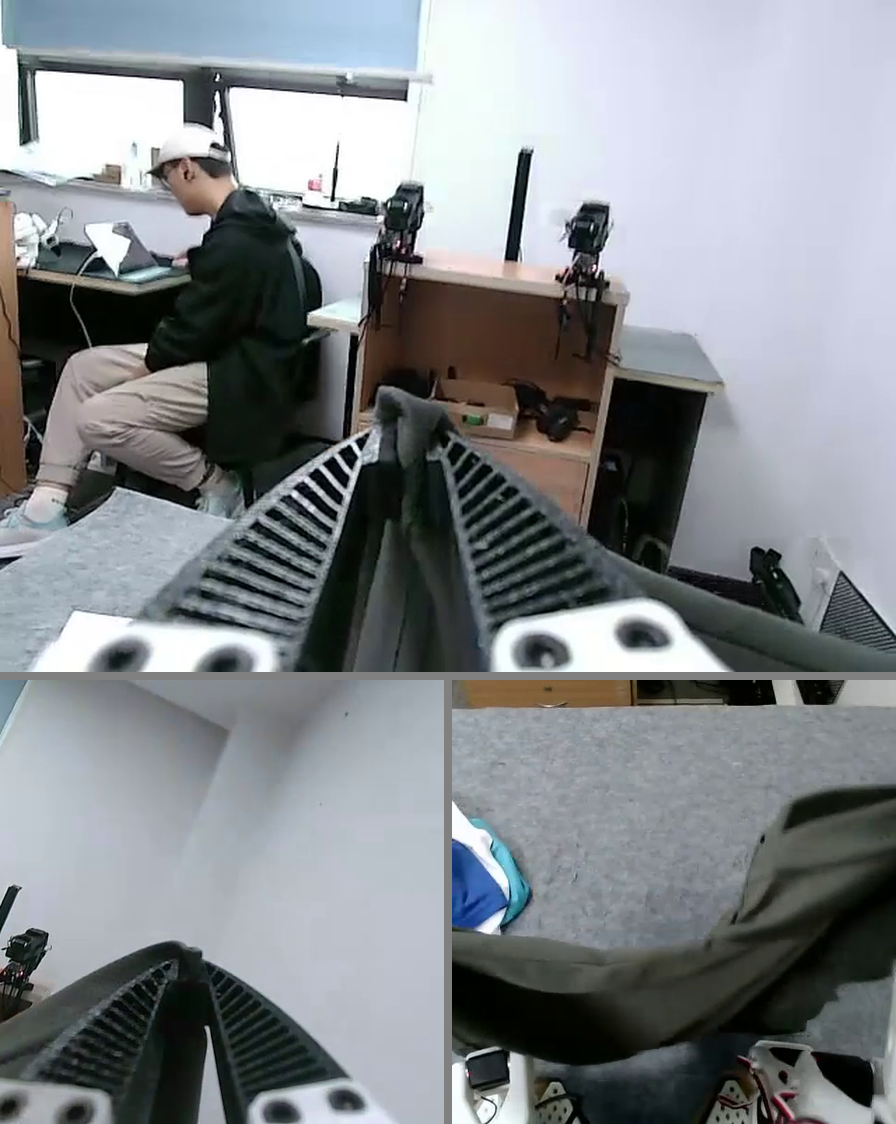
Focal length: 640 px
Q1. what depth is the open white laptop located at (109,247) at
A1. 2.24 metres

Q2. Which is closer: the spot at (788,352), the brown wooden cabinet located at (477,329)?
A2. The brown wooden cabinet located at (477,329)

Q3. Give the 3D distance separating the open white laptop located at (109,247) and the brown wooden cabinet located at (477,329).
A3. 1.44 metres

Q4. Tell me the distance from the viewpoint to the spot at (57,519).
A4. 2.02 metres

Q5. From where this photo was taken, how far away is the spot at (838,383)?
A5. 1.74 metres

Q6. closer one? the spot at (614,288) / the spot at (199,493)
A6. The spot at (614,288)

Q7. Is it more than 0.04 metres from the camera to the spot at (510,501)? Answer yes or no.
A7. Yes

